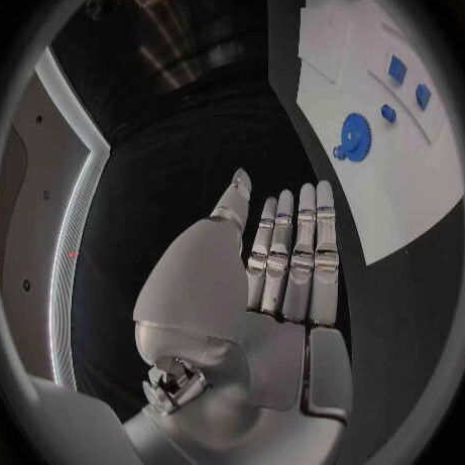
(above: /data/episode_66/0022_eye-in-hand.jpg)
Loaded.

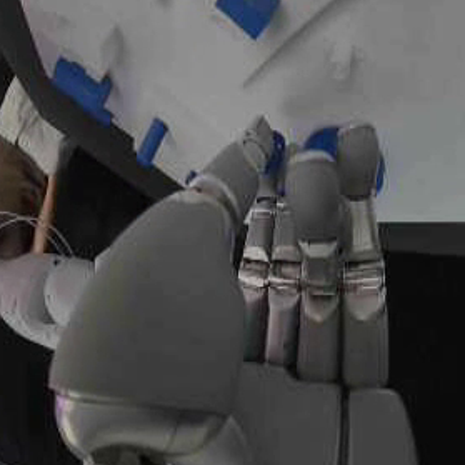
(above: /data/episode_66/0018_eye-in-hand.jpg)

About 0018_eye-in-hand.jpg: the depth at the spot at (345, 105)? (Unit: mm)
About 116 millimetres
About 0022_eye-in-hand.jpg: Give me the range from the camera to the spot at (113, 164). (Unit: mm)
About 1150 millimetres
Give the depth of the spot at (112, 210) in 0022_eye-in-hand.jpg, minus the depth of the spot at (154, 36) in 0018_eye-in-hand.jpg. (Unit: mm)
803 millimetres
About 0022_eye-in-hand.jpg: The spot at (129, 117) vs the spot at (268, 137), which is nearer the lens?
The spot at (268, 137)
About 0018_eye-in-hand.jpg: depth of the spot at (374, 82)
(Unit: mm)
About 95 millimetres
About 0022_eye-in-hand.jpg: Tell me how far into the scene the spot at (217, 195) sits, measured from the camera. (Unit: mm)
About 749 millimetres
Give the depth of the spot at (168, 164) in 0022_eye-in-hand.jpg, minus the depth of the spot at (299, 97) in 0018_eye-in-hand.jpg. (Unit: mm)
788 millimetres
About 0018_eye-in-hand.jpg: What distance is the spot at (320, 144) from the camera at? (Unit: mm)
About 136 millimetres
